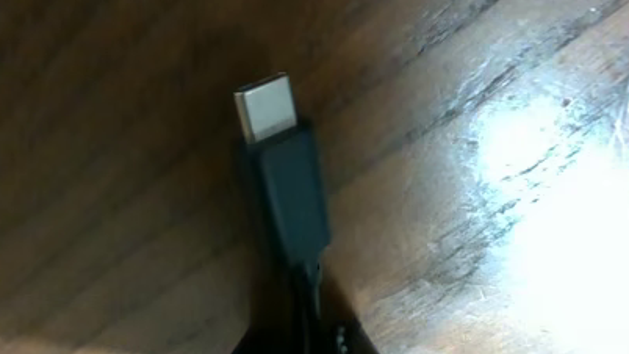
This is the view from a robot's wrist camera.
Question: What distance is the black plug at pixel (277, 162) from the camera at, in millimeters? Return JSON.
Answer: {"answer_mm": 69}

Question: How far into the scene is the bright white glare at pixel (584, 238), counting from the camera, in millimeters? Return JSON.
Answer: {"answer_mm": 83}

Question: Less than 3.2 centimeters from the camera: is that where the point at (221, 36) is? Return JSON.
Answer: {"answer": false}

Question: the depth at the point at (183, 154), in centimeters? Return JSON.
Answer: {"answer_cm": 8}

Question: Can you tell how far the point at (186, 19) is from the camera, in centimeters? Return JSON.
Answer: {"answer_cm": 7}

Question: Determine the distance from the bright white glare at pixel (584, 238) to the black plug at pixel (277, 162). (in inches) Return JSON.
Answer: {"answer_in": 2}

